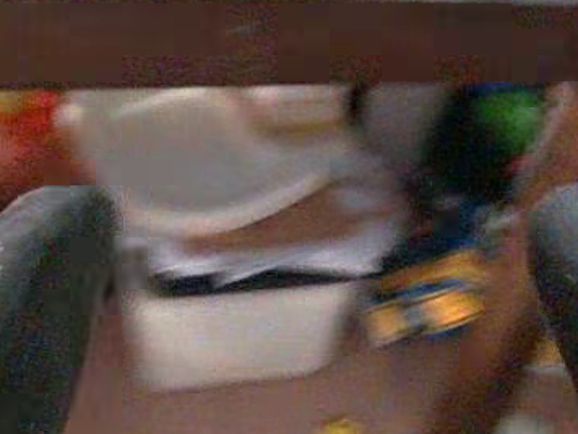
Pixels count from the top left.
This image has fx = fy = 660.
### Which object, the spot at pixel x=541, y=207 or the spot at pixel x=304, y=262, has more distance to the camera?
The spot at pixel x=304, y=262.

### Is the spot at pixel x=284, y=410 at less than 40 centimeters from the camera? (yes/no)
No.

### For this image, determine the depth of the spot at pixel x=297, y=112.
102.4 centimeters.

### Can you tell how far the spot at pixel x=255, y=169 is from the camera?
93.5 centimeters.

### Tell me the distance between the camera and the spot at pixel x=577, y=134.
58.0 centimeters.

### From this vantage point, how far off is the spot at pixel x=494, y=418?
84.4 centimeters.

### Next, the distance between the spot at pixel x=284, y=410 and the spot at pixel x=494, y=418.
30.0 centimeters.

